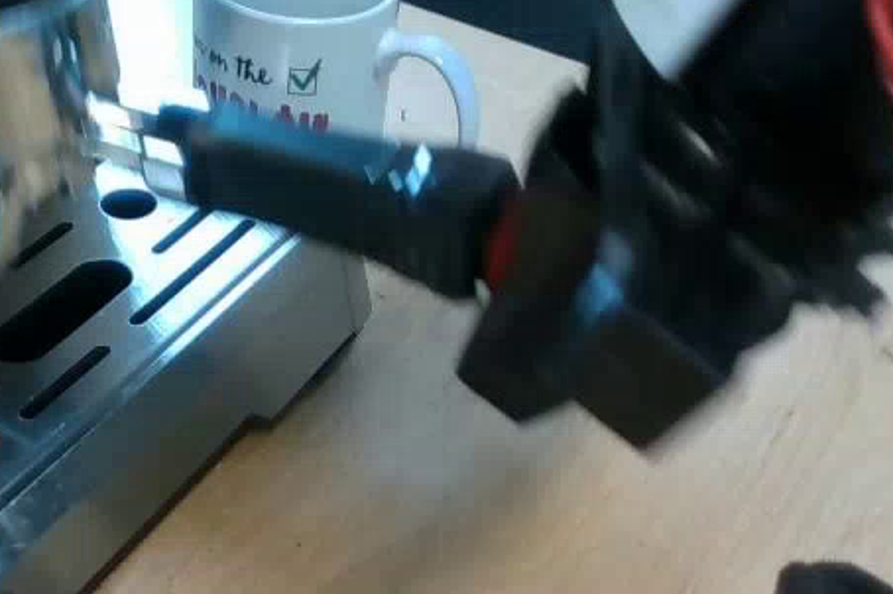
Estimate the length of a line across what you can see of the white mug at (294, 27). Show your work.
Physical span ≈ 9.7 cm
Edges: (194, 16), (448, 45)
Span in pixels = √((448 - 194)² + (45 - 16)²) = 256 px
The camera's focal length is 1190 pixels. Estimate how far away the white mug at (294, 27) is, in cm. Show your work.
Distance = focal length · physical span / span in pixels = 1190 · 9.7 / 256 = 45.1 cm
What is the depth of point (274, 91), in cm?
45.5
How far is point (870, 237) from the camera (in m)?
0.221
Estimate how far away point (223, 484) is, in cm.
39.6
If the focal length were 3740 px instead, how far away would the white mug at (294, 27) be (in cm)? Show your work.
Distance = focal length · physical span / span in pixels = 3740 · 9.7 / 256 = 141.7 cm
